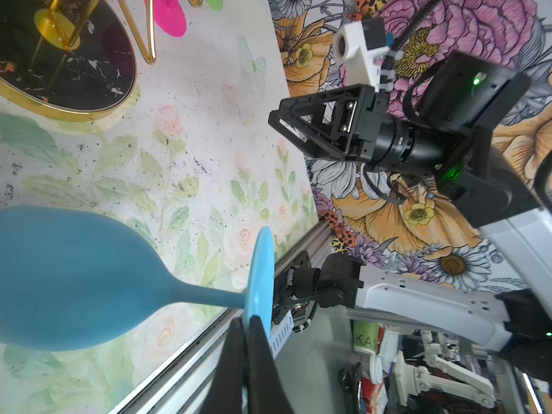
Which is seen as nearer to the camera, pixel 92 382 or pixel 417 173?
pixel 92 382

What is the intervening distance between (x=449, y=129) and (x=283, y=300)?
1.209 feet

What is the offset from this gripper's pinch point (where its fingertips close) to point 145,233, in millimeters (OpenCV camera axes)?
(-148, -18, 174)

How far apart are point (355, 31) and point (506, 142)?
1.708 feet

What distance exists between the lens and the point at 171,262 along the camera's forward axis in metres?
0.29

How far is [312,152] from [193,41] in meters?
0.28

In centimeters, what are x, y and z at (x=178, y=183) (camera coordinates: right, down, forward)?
(-14.2, -3.2, 31.8)

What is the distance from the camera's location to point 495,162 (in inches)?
11.27

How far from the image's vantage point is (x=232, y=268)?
39.0 cm

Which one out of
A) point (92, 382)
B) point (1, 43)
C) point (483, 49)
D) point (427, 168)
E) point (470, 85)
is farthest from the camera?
point (483, 49)

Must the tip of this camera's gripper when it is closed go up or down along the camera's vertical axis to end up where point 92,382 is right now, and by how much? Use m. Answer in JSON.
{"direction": "down", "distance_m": 0.111}

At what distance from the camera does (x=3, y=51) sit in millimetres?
161

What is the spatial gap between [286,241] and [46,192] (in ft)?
1.45

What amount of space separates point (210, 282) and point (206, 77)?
328 millimetres

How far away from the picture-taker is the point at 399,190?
695mm

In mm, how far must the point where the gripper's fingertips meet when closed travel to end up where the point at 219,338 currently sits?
301

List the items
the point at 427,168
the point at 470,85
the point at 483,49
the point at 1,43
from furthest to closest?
the point at 483,49, the point at 427,168, the point at 470,85, the point at 1,43

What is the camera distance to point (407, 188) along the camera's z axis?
0.68m

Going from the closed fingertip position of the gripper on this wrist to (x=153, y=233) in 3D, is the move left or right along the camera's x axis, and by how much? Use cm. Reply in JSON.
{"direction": "left", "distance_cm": 14.3}

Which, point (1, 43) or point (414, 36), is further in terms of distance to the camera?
point (414, 36)

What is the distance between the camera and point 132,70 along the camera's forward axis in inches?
10.17

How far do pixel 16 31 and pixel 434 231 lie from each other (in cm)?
84.4

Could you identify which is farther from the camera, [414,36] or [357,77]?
[414,36]

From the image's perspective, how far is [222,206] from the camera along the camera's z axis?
38.8cm

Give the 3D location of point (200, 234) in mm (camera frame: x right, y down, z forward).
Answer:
(-116, 39, 341)

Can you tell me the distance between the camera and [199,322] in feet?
1.06

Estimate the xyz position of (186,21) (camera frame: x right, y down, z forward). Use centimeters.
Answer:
(-15.4, -29.6, 37.1)
